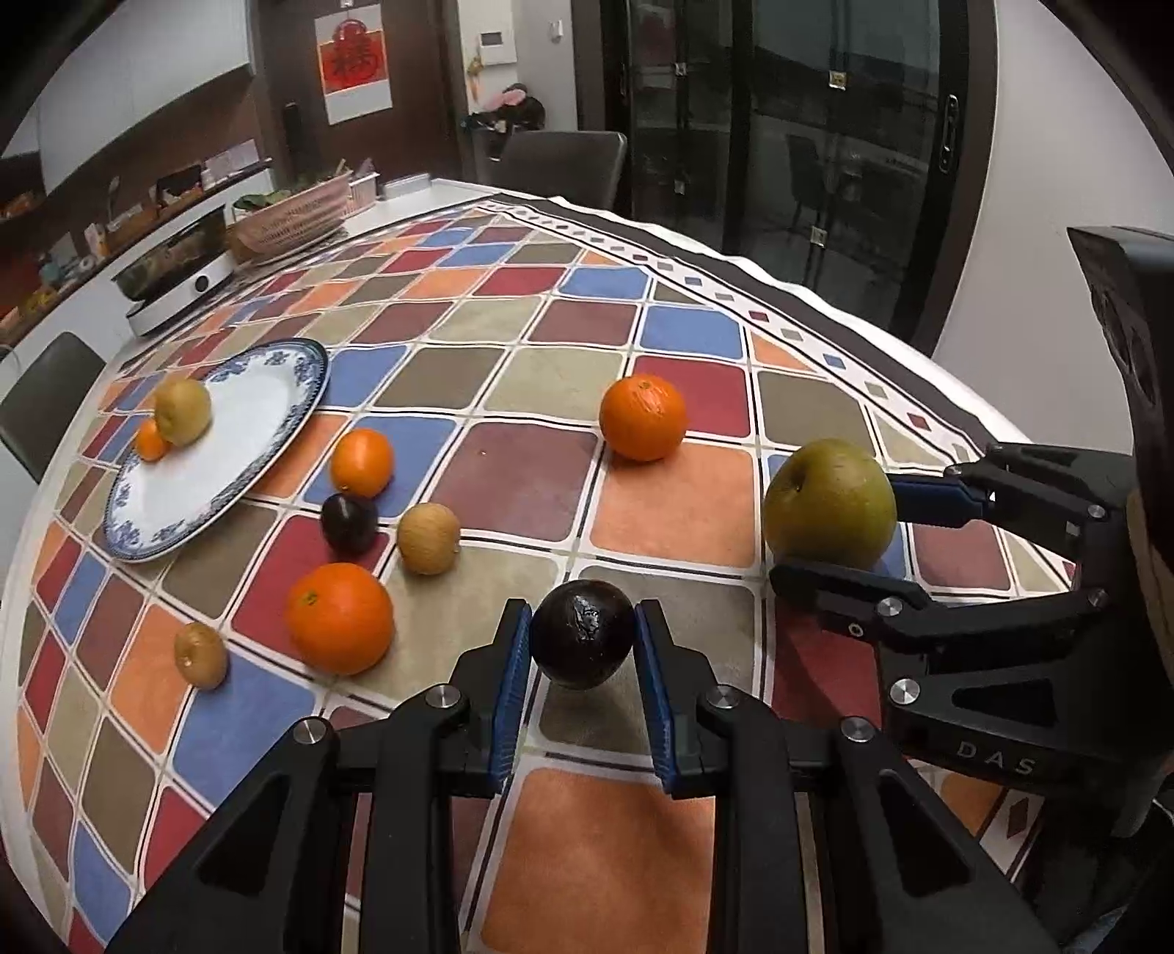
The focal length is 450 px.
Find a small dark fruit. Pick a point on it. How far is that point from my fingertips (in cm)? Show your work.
Where the fingertips would meet: at (581, 616), depth ~ 13.1 cm
Small dark fruit: at (585, 624), depth ~ 10.5 cm
Ahead = object depth - fingertip depth = 10.5 - 13.1 = -2.6 cm
Right of the fingertips ~ 0.1 cm
Down from the fingertips ~ -0.5 cm
Total distance = sqrt(ahead**2 + right**2 + down**2) = sqrt((-2.6)**2 + 0.1**2 + (-0.5)**2) = 2.6 cm
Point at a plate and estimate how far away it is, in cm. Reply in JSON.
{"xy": [263, 392], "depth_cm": 26.8}
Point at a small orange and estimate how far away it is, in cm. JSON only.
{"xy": [365, 459], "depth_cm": 18.4}
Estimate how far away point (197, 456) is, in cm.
23.0
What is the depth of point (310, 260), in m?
0.520
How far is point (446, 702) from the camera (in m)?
0.076
